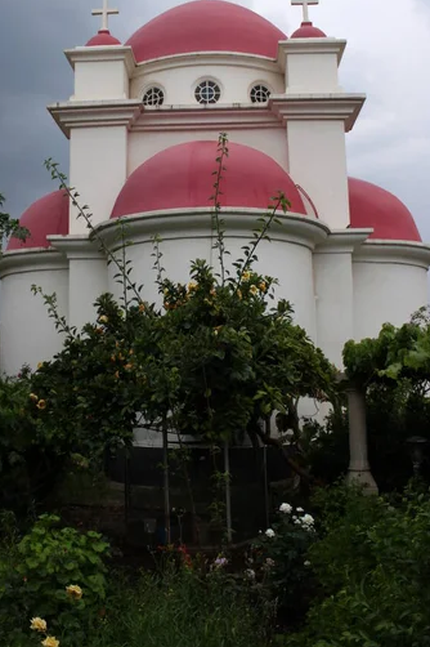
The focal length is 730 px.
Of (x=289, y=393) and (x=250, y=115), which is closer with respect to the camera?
(x=289, y=393)

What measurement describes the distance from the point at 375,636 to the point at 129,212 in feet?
31.5

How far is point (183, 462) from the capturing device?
630 centimetres

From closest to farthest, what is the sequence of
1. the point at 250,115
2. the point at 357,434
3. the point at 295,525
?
the point at 295,525 → the point at 357,434 → the point at 250,115

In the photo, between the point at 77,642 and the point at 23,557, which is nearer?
the point at 77,642

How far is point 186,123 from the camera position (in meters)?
14.7

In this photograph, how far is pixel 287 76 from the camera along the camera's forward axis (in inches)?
594

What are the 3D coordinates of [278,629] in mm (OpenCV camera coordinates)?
(451, 2164, 5194)

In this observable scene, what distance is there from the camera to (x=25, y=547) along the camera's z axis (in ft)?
15.9

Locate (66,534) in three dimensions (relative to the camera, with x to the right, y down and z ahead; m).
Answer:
(-1.03, 1.46, 5.05)

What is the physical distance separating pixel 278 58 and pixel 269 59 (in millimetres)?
207

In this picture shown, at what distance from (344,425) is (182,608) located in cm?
631

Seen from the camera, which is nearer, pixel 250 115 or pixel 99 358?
pixel 99 358

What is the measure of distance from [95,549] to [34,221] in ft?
38.5

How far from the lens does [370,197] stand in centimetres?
1596

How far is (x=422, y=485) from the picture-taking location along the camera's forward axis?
7.33 meters

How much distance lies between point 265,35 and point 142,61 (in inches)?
111

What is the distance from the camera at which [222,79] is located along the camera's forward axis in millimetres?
15320

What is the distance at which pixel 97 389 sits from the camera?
6987mm

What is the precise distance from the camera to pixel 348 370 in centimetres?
822

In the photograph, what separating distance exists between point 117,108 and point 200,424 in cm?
948

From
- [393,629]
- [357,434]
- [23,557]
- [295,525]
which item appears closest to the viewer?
[393,629]

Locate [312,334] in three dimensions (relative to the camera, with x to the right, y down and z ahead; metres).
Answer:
(1.65, 0.19, 12.41)
